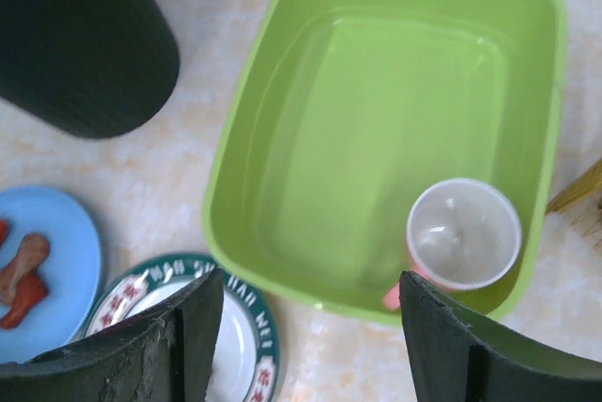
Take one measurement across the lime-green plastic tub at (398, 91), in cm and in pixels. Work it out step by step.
Actual size ≈ 28.3 cm
Opposite edges: (221, 139), (552, 168)
Apparent size = sqrt((552 - 221)^2 + (168 - 139)^2) = 332 px
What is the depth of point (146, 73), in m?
0.420
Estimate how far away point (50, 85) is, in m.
0.353
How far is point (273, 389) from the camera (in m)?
0.356
